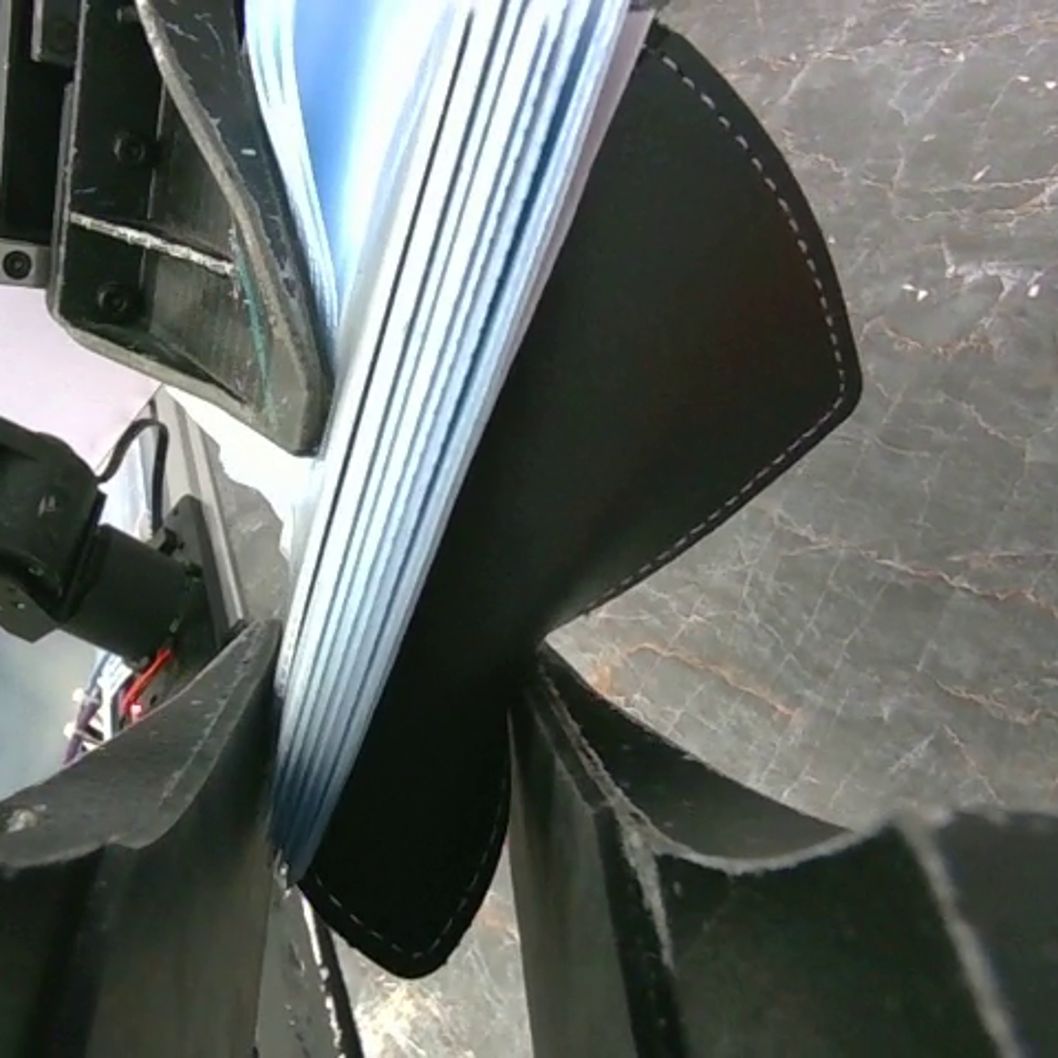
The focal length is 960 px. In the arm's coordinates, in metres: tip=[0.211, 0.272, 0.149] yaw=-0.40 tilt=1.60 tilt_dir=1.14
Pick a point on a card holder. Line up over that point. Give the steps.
Card holder: pixel (682, 386)
Spot straight below the gripper: (807, 886)
Error right in the image ≈ 0.059 m, after correcting for the viewing angle (in raw pixels, the point is left of the landing spot)
Error up in the image ≈ 0.002 m
Image right, in the arm's axes = (cos(yaw), sin(yaw)) = (cos(-0.40), sin(-0.40)) = (0.921, -0.389)
Image up, in the arm's axes = (-sin(yaw), cos(yaw)) = (0.389, 0.921)
Move = error right × image right + error up × image up = 0.059 × (0.921, -0.389) + 0.002 × (0.389, 0.921) = (0.055, -0.021) m
New position = tip + move = (0.211, 0.272) + (0.055, -0.021) = (0.266, 0.251) m
Length of the move = √(0.055² + (-0.021)²) = 0.059 m
Lined up to begin with (within 0.02 m)? 0.059 ≥ 0.02, so no
